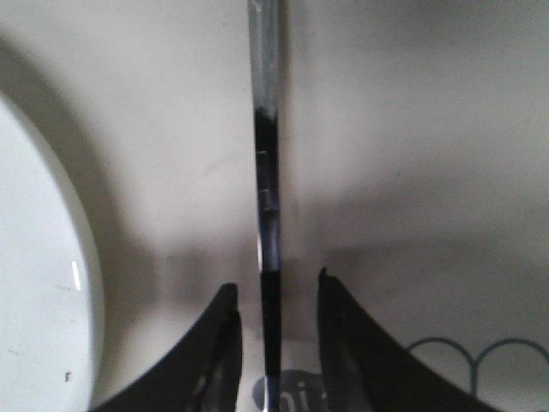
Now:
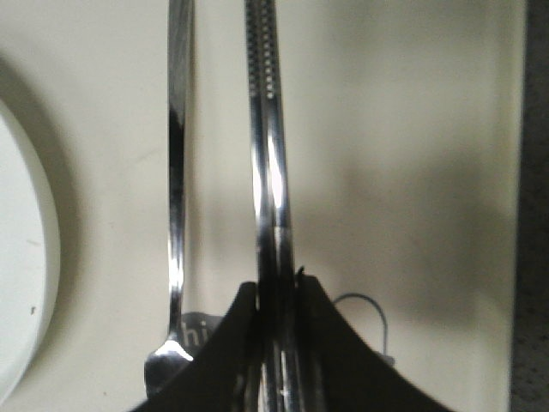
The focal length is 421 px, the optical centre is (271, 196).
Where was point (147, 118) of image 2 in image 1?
[218, 115]
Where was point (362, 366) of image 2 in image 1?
on the gripper
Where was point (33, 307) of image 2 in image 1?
[68, 372]
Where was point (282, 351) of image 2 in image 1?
moved
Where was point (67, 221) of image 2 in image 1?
[109, 256]
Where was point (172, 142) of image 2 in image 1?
[256, 146]
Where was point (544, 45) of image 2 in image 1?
out of view
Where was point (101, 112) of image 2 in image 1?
[152, 110]
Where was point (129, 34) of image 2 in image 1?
[189, 1]
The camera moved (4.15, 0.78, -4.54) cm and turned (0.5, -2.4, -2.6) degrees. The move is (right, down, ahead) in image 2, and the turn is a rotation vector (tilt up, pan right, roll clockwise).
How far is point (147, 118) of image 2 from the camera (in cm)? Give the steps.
In image 1: (218, 115)
Lens distortion: small
Without the rotation = (218, 115) rotated by (-0.5, 2.4, 2.6) degrees = (240, 117)
Disparity in x = 240 - 147 = 93 px
Pixels from centre = 240 - 271 = -31 px
Depth = (focal length * move right - pixels from centre * move ahead) / disparity = (421 * 4.15 - (-31) * (-4.54)) / 93 = (1747.15 - 140.74) / 93 = 1606.41 / 93 = 17.3 cm
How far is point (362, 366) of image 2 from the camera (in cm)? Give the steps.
In image 1: it moves with the camera, so can't triangulate
Depth ≈ 7.3 cm
